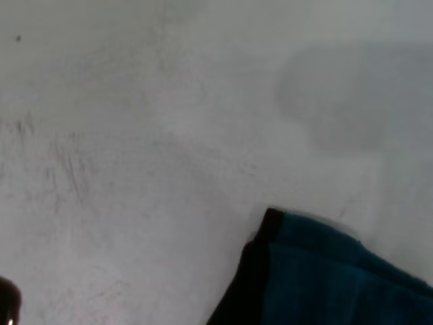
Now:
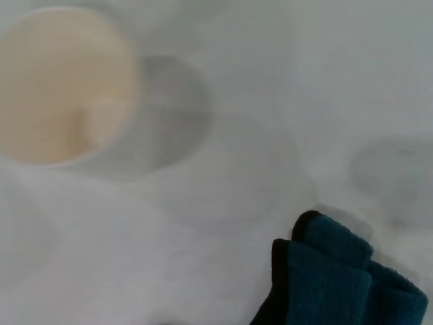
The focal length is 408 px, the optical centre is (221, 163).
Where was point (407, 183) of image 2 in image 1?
[48, 72]
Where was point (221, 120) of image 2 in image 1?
out of view
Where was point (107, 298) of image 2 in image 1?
out of view
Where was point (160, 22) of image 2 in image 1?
out of view
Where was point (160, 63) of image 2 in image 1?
out of view
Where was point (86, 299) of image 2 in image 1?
out of view
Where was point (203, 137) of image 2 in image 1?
out of view
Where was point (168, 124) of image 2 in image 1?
out of view
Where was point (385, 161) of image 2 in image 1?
[16, 55]
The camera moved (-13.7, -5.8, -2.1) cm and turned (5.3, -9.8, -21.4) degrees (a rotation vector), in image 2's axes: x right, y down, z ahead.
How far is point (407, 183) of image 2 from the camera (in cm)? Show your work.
Same point in image 1: (48, 72)
Lens distortion: small
With the camera's turn undone = (48, 72) rotated by (-5.3, 9.8, 21.4) degrees = (161, 73)
Disparity in x = 161 - 407 = -246 px
Pixels from centre = 161 - 221 = -60 px
Depth = (focal length × move right - pixels from centre × move ahead) / disparity = (408 × (-13.7) - (-60) × (-2.1)) / (-246) = (-5589.6 - 126) / (-246) = -5715.6 / (-246) = 23.2 cm
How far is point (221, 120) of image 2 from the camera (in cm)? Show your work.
Same point in image 1: out of view, so can't triangulate
Depth ≈ 25.2 cm
